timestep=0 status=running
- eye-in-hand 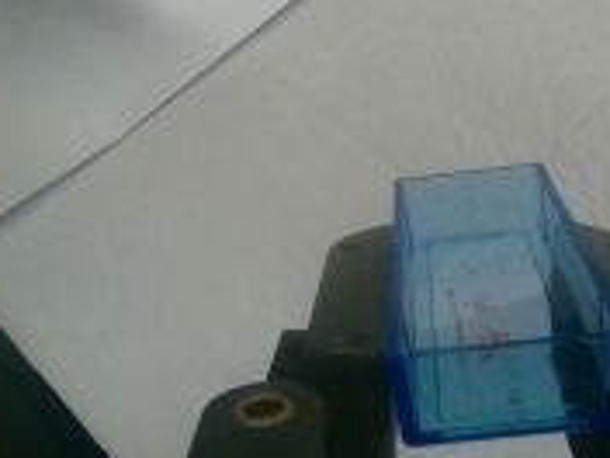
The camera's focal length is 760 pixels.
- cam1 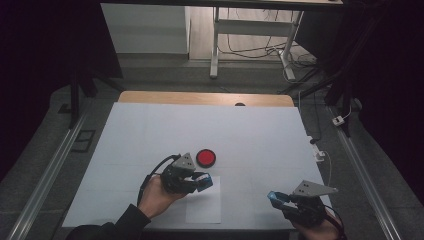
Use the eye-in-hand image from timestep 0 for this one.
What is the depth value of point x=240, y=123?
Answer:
9.4 inches
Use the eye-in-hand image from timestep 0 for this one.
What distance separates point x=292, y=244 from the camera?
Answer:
8.4 inches
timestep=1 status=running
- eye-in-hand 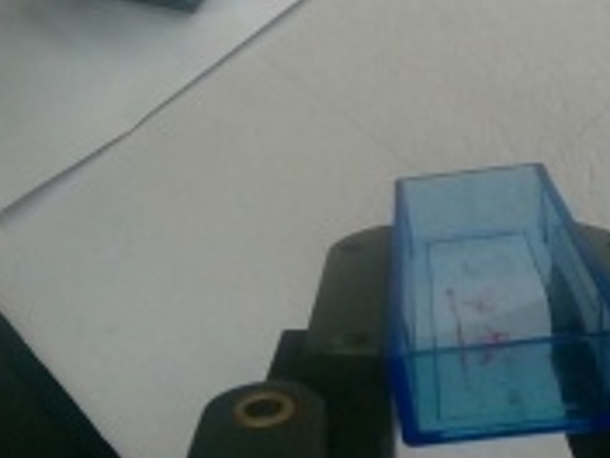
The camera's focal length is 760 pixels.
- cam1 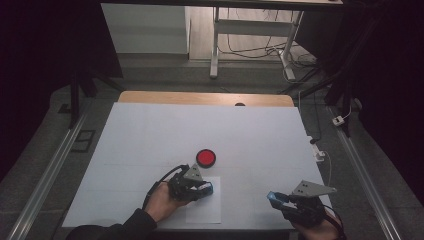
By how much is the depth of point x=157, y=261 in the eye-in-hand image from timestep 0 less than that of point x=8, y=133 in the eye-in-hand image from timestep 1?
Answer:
1.3 inches
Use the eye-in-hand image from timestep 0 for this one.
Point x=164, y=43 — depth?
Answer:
10.4 inches
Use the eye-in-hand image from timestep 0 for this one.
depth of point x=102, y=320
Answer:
8.3 inches
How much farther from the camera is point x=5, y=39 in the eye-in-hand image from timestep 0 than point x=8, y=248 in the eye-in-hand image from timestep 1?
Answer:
2.0 inches
